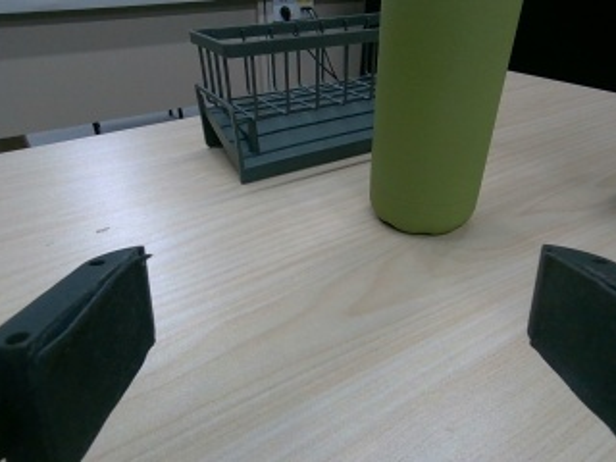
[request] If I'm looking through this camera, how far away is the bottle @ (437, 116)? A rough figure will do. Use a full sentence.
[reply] The scene depth at the bottle @ (437, 116) is 220 millimetres.
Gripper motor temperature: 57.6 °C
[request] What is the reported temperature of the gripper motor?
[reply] 57.6 °C
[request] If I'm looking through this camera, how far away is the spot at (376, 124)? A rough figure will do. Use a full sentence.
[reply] The estimated depth of the spot at (376, 124) from the camera is 251 millimetres.
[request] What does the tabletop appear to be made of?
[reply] Wood or wood laminate
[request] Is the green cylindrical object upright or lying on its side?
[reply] Upright
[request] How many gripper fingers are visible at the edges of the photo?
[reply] Two
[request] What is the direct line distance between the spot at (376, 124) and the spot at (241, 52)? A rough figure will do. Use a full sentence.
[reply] Between the spot at (376, 124) and the spot at (241, 52), the distance is 110 millimetres.
